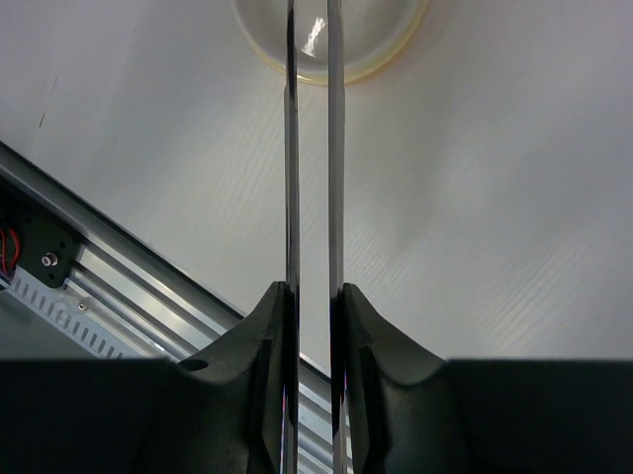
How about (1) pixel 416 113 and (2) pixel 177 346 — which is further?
(2) pixel 177 346

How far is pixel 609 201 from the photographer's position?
0.251 m

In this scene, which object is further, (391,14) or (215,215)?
(215,215)

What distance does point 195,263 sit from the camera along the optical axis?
33.9cm

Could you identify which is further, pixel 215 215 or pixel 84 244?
pixel 84 244

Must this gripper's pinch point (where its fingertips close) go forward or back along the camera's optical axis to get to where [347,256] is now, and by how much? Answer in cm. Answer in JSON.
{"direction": "forward", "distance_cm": 15.5}

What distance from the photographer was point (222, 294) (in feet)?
1.122

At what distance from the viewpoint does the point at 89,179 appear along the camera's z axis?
0.338 metres

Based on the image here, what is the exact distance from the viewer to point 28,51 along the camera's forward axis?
0.316 meters

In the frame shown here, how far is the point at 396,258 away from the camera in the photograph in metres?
0.296

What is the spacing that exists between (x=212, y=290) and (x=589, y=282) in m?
0.295

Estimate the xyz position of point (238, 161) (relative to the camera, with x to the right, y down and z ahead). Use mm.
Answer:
(-64, -62, 302)

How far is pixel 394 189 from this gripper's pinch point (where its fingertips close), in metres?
0.154

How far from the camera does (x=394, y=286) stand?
0.994ft

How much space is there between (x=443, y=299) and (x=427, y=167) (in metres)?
0.102

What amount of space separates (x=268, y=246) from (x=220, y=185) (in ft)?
0.206

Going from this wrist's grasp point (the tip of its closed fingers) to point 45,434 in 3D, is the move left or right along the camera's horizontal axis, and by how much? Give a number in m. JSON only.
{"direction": "left", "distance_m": 0.020}

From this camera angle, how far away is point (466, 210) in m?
0.273

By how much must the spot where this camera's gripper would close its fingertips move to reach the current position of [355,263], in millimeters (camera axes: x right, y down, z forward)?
(29, -2, 155)

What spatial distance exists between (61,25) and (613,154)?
0.411 metres

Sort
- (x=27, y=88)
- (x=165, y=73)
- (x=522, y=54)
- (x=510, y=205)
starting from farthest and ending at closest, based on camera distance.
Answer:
(x=27, y=88) > (x=165, y=73) > (x=510, y=205) > (x=522, y=54)

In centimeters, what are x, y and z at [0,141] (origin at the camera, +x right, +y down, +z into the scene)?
(-29.2, -9.1, 34.9)

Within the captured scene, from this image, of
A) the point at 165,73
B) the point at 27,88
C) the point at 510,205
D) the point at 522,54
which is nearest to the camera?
the point at 522,54

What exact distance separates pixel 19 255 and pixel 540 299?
18.21 inches

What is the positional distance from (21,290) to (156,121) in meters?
0.251

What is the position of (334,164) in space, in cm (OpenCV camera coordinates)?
(1.0, -5.6, 28.5)

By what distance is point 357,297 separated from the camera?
4.88 inches
